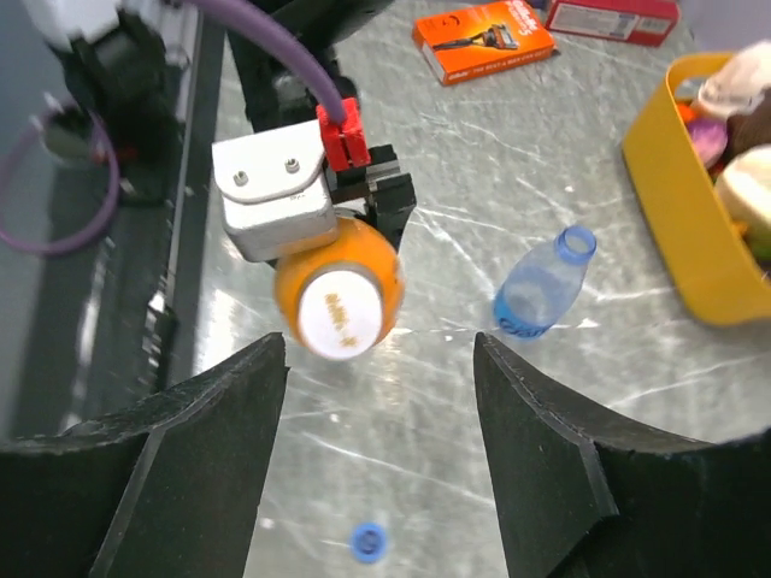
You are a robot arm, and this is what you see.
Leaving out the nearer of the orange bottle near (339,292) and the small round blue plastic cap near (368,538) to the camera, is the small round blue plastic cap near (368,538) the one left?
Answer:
Yes
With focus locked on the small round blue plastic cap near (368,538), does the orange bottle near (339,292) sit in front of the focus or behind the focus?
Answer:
In front of the focus
